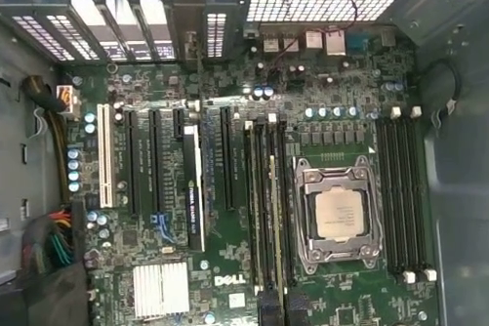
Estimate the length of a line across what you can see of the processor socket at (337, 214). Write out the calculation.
Actual size ~ 8.3 cm
Opposite edges: (335, 168), (340, 261)
Size in pixels = sqrt((340 - 335)**2 + (261 - 168)**2) = 93 px
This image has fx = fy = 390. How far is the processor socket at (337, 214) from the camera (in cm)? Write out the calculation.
Depth = focal length * actual size / size in pixels = 390 * 8.3 / 93 = 34.8 cm
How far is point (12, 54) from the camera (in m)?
0.256
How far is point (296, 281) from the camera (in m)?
0.341
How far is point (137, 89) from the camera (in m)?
0.339
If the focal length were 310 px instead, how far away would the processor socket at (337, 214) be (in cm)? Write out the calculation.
Depth = focal length * actual size / size in pixels = 310 * 8.3 / 93 = 27.7 cm
